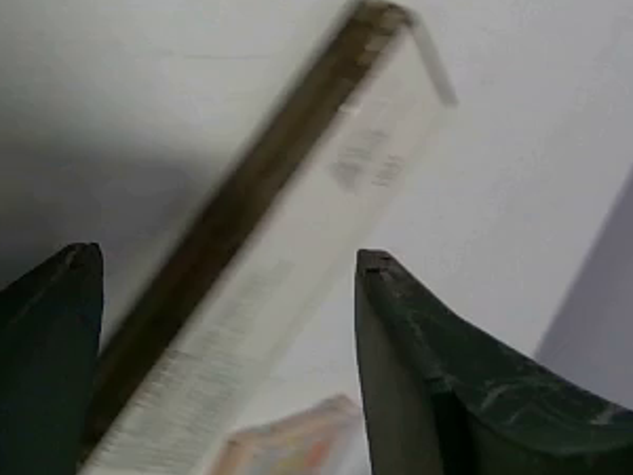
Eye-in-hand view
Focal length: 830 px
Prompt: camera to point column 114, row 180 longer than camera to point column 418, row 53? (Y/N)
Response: N

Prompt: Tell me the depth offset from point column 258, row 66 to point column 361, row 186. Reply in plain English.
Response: About 4.1 cm further away.

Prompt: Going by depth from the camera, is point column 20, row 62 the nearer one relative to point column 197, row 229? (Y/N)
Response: Y

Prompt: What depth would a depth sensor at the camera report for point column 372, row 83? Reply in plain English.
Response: Maybe 18.0 cm.

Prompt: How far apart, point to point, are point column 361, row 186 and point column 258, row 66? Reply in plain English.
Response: About 5.1 cm, straight-line.

